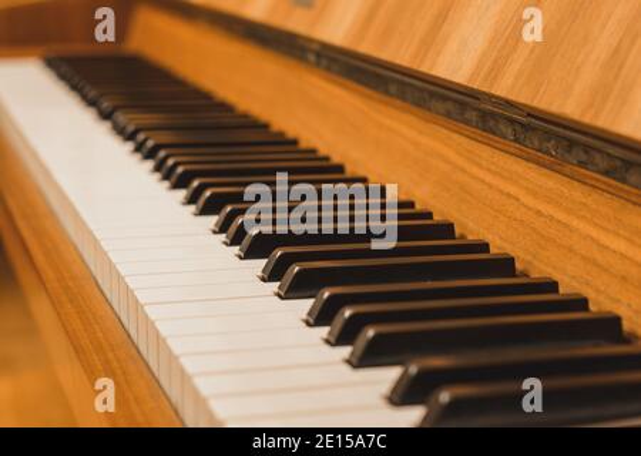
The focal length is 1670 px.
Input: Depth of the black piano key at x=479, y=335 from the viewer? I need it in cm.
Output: About 51.5 cm
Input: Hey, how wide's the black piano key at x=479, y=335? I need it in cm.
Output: About 1.0 cm
